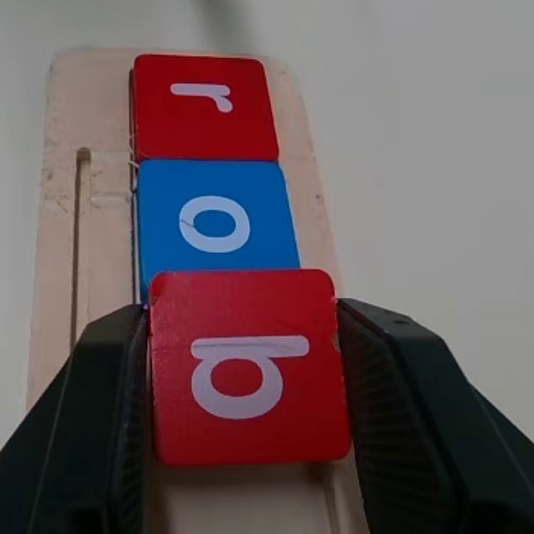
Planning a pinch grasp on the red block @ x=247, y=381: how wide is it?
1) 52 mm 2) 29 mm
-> 2)
